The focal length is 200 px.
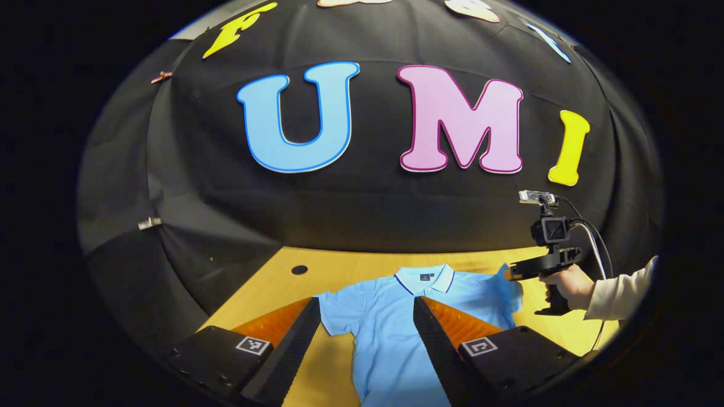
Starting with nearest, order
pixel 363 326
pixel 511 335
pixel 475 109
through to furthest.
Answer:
pixel 511 335
pixel 363 326
pixel 475 109

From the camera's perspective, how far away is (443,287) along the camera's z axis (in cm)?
43.4

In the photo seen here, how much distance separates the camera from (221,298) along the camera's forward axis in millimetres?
517

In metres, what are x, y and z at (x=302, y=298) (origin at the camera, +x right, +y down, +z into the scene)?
(-0.152, 0.262, 0.425)

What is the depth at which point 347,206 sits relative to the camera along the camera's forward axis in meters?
0.534

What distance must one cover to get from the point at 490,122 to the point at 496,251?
49.1cm

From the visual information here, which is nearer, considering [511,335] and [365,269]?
[511,335]

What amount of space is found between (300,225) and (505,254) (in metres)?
0.701

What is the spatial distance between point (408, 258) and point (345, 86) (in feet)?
1.914

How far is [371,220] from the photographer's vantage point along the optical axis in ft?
1.822

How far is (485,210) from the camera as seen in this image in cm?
49.2

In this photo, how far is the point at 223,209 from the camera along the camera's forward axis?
0.559m

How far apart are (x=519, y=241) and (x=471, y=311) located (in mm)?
394

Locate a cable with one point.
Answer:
(596, 231)

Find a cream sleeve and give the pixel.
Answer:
(620,290)

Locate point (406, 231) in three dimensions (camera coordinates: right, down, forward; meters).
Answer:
(0.130, 0.091, 0.563)

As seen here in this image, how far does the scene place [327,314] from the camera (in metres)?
0.371

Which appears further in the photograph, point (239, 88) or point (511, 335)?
point (239, 88)

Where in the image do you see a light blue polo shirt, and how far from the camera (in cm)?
(384,343), 27.9 cm

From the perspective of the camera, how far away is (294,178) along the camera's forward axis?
1.625 ft

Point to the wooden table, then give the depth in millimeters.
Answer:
(345, 271), 547 millimeters
